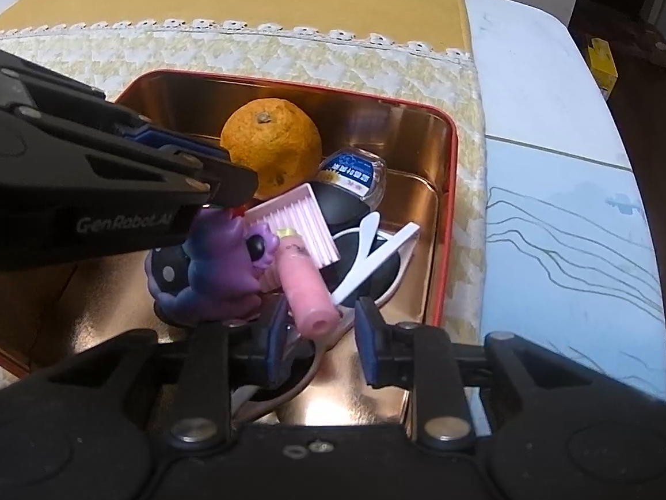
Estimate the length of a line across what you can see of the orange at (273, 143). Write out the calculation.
Actual size ≈ 5.0 cm
Endpoints: (247, 103), (300, 183)
Apparent size = sqrt((300 - 247)^2 + (183 - 103)^2) = 96 px
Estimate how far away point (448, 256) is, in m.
0.15
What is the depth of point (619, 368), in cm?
18.1
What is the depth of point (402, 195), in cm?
24.5
